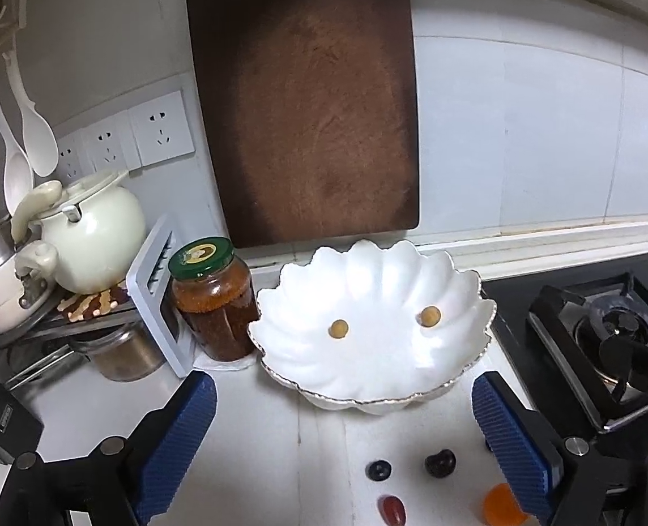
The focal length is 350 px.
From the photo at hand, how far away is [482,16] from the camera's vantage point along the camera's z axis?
0.345m

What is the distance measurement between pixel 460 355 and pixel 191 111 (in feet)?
1.487

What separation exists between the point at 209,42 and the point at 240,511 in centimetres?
51.1

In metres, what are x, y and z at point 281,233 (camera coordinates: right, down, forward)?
(-0.059, -0.041, 0.481)

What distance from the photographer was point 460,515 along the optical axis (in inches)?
9.04

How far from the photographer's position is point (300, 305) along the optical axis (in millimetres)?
468

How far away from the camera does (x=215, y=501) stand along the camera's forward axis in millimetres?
273

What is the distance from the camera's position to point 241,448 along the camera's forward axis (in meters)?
0.326

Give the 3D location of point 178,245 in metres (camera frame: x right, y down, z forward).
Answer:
(-0.215, -0.027, 0.483)

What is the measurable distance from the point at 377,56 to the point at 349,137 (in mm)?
109

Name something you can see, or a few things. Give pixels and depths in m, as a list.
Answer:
- dark brown wooden cutting board [306,93]: 0.384 m
- white bench [258,489]: 0.284 m
- green lid [203,259]: 0.380 m

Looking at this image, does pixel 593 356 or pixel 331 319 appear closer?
pixel 593 356

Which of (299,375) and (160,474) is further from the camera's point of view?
(299,375)

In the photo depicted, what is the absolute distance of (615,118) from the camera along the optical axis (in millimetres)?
403

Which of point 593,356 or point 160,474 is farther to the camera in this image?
point 593,356

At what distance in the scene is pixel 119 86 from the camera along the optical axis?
1.243 ft

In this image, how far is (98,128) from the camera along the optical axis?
1.321ft

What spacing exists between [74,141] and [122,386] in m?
0.371
